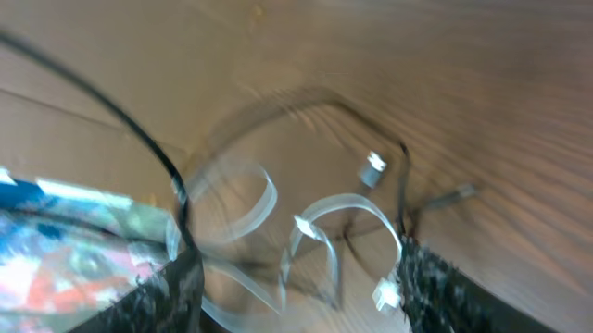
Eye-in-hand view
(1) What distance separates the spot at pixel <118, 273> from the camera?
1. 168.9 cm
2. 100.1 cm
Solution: 2. 100.1 cm
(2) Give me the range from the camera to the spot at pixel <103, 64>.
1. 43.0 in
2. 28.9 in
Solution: 2. 28.9 in
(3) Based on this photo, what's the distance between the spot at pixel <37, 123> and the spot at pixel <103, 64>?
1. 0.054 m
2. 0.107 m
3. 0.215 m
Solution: 3. 0.215 m
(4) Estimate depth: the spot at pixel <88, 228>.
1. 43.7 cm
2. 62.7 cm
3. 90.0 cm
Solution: 3. 90.0 cm
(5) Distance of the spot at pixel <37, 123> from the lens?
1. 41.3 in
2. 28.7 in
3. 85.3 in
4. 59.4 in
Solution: 2. 28.7 in
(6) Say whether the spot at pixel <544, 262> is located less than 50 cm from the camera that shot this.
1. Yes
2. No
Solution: 1. Yes
